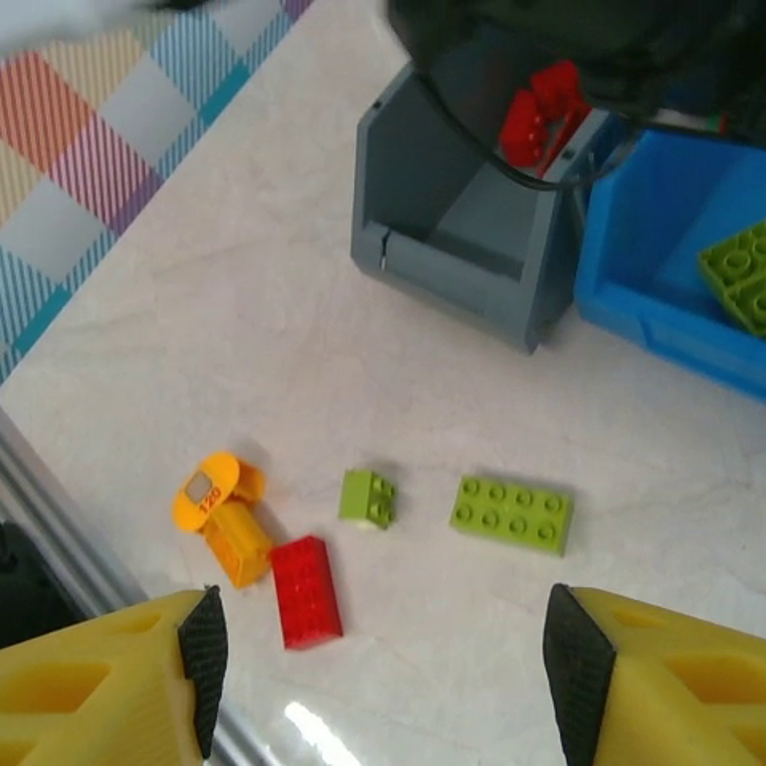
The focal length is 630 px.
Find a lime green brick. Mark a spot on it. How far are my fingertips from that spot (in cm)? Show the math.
Where the fingertips would meet: pixel (384, 621), depth ≈ 9.3 cm
Lime green brick: pixel (517, 514), depth ≈ 35.1 cm
Forward = object depth − fingertip depth = 35.1 − 9.3 = 25.8 cm
Right of the fingertips ≈ 7.9 cm
Down from the fingertips ≈ 3.7 cm
Distance = √(forward² + right² + down²) = √(25.8² + 7.9² + 3.7²) = 27.2 cm
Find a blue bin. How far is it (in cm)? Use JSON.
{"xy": [685, 192], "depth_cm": 37.0}
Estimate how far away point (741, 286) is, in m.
0.342
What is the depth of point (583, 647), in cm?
7.8
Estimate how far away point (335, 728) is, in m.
0.361
